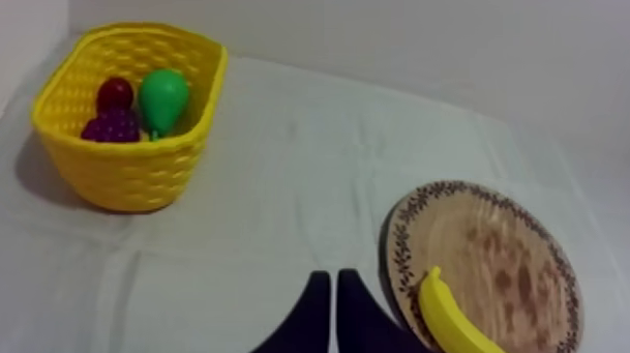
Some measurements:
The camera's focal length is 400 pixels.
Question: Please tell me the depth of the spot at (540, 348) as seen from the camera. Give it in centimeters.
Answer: About 38.3 cm.

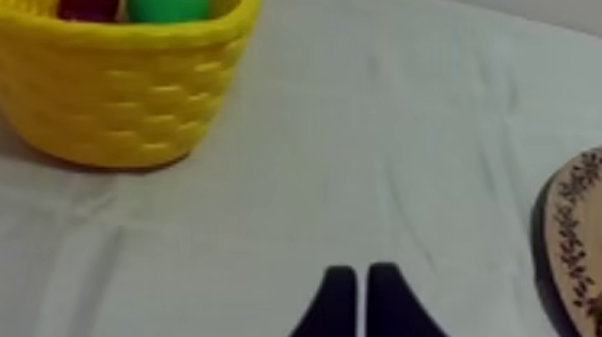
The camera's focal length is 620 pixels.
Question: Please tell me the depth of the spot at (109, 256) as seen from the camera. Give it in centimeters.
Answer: About 34.6 cm.

